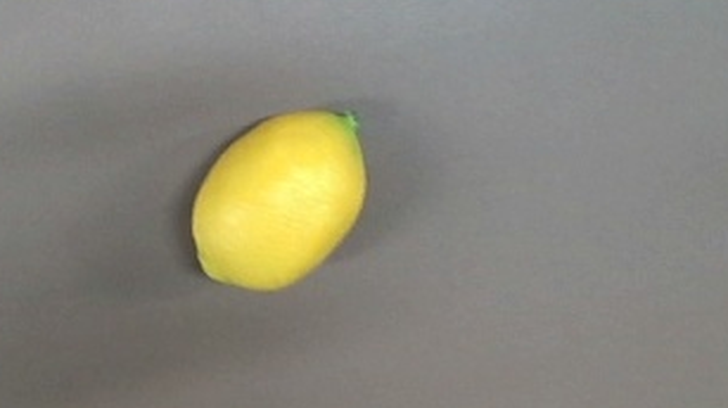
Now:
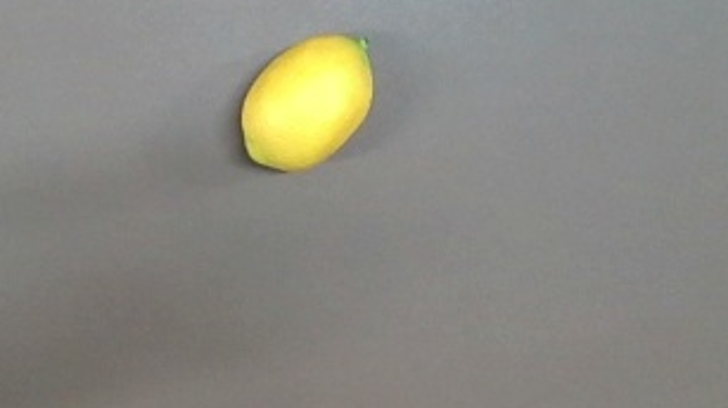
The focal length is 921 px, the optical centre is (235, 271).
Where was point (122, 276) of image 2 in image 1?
[46, 407]
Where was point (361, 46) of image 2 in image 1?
[348, 125]
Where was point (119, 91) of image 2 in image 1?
[32, 178]
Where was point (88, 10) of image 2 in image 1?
out of view
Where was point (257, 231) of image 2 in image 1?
[216, 351]
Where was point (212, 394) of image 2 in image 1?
out of view
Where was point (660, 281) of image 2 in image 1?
out of view
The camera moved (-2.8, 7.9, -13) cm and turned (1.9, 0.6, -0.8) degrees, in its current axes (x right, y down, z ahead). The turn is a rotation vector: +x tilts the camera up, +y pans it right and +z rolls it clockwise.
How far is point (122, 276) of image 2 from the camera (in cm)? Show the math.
Same point in image 1: (46, 407)
Lens distortion: small
Corrected for the turn = (46, 407) rotated by (-1.9, -0.6, 0.8) degrees = (33, 436)
Shift in y = 436 - 276 = 160 px
Pixels from centre = 436 - 271 = 165 px
Depth = (focal length × move down - pixels from centre × move ahead) / shift = (921 × 7.9 - 165 × (-13)) / 160 = (7275.9 - (-2145)) / 160 = 9420.9 / 160 = 58.9 cm
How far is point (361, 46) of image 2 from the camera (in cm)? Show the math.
Same point in image 1: (348, 125)
Lens distortion: small
Corrected for the turn = (348, 125) rotated by (-1.9, -0.6, 0.8) degrees = (340, 158)
Shift in y = 158 - 46 = 112 px
Pixels from centre = 158 - 271 = -113 px
Depth = (focal length × move down - pixels from centre × move ahead) / shift = (921 × 7.9 - (-113) × (-13)) / 112 = (7275.9 - 1469) / 112 = 5806.9 / 112 = 51.8 cm
